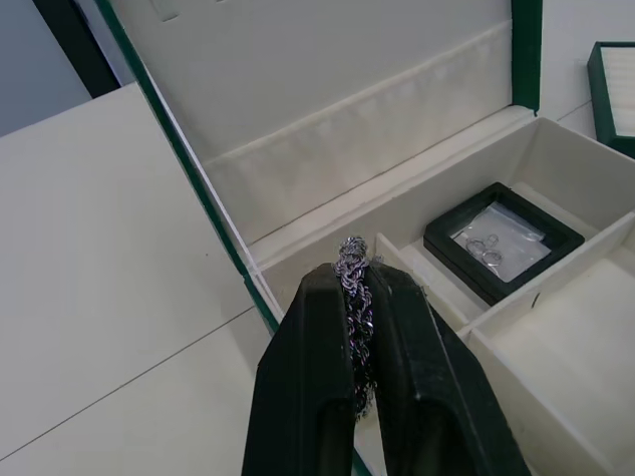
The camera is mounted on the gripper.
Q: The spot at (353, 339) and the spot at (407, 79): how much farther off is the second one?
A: 0.145 metres
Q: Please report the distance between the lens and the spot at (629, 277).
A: 0.234 metres
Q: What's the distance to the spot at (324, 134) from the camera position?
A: 0.218 metres
